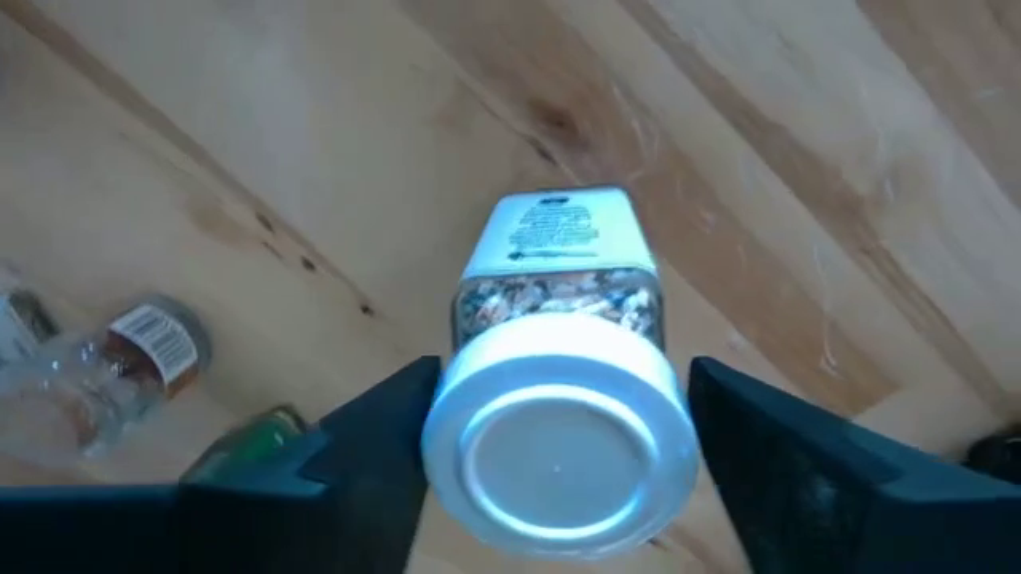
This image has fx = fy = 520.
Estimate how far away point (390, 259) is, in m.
0.19
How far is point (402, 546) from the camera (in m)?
0.08
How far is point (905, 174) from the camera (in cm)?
16.1
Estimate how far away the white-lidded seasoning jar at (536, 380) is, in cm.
8.4
